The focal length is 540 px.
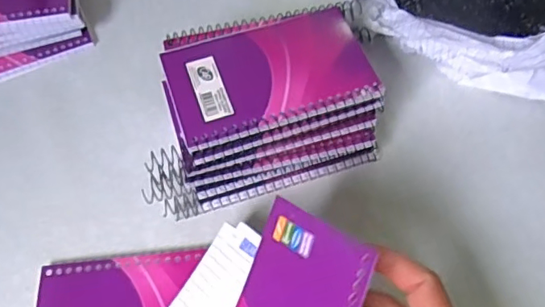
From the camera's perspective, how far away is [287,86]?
348mm

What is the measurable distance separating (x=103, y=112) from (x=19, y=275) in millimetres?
134

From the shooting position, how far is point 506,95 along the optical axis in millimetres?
409

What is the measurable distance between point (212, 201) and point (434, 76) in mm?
202

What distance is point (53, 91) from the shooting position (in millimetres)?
426

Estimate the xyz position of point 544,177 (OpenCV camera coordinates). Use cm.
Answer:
(19.2, 1.7, 38.5)

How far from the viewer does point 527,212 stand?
372mm

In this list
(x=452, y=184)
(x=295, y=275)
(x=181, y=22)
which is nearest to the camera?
(x=295, y=275)

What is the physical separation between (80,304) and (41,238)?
58 millimetres

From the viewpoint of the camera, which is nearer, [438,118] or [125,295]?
[125,295]

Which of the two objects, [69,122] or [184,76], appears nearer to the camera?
[184,76]

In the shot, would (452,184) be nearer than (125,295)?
No

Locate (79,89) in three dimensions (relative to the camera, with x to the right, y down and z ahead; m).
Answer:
(-0.155, -0.052, 0.427)

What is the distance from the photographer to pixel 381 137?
39.9cm

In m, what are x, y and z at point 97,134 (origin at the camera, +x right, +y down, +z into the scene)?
(-0.134, -0.015, 0.408)

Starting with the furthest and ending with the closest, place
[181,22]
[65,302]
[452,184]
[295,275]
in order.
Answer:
[181,22], [452,184], [65,302], [295,275]

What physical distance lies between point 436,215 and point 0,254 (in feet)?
0.96

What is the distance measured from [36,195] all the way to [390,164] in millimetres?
253

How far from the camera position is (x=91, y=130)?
1.344 feet

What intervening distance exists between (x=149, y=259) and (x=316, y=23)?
19.5 cm

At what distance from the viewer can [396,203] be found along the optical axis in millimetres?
373

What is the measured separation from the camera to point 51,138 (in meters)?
0.40

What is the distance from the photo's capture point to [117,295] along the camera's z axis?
338 millimetres
